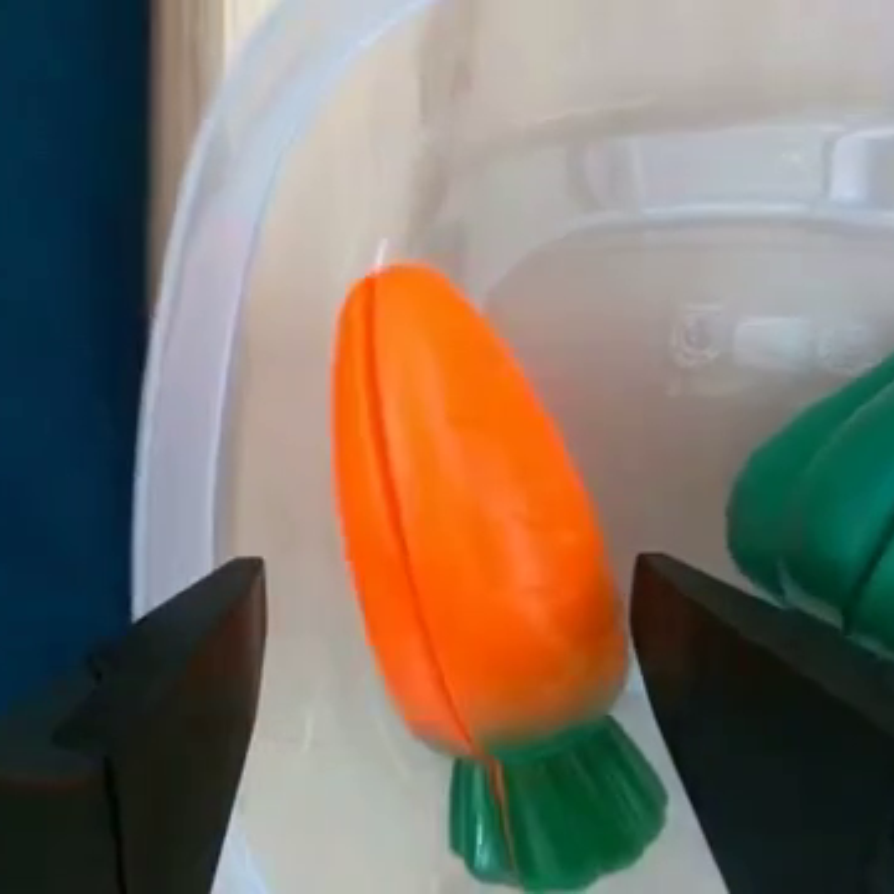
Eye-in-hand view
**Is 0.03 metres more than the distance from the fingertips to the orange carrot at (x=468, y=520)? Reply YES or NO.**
YES

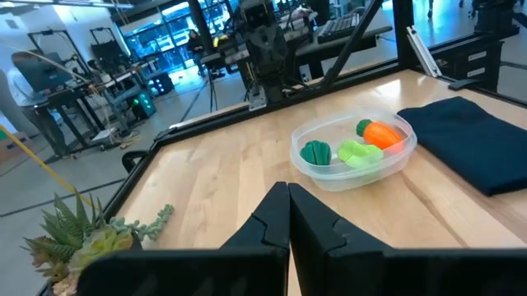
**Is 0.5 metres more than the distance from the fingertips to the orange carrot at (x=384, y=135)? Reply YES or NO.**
YES

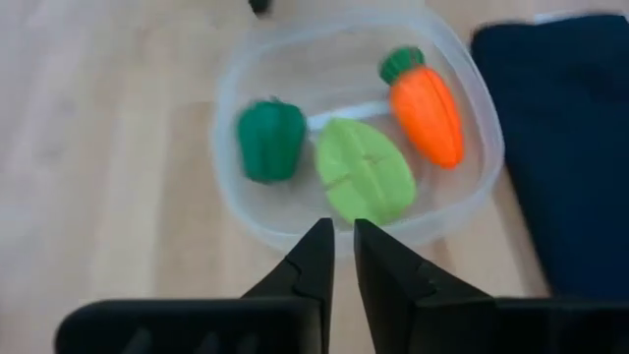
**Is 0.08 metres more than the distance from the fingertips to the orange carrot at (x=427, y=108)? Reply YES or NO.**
NO

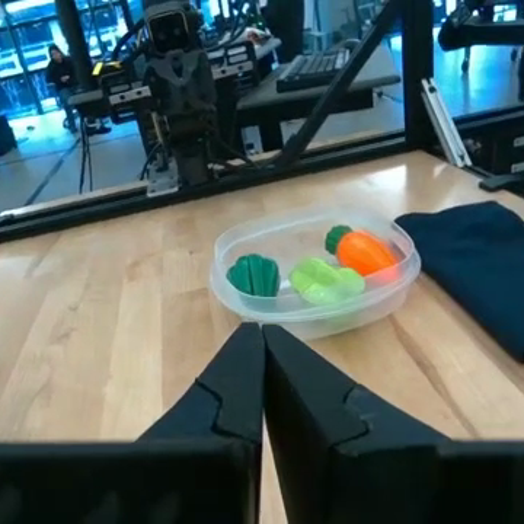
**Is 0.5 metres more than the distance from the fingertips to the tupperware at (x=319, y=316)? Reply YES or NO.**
YES

